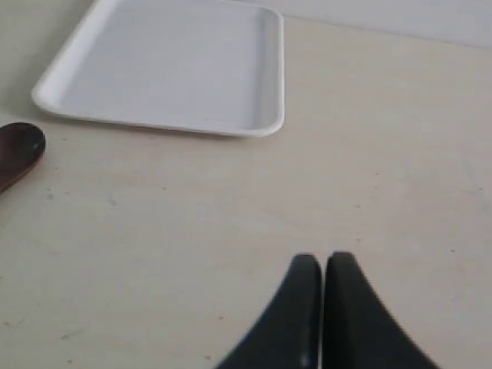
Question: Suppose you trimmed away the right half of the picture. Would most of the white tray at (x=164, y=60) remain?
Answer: yes

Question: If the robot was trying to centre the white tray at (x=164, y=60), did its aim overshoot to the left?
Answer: no

